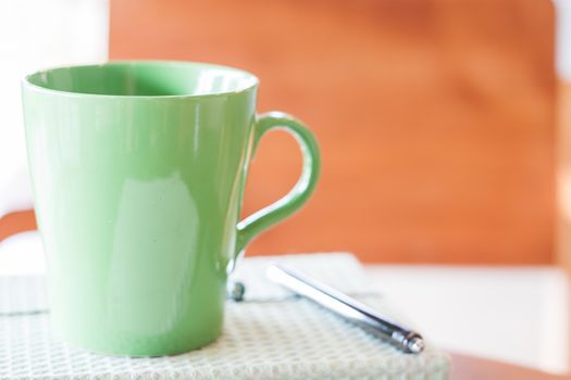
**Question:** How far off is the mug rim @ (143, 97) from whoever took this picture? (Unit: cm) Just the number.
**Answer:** 53.8

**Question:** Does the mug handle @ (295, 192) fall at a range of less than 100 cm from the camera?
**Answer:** yes

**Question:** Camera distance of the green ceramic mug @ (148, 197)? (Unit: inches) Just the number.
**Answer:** 21.6

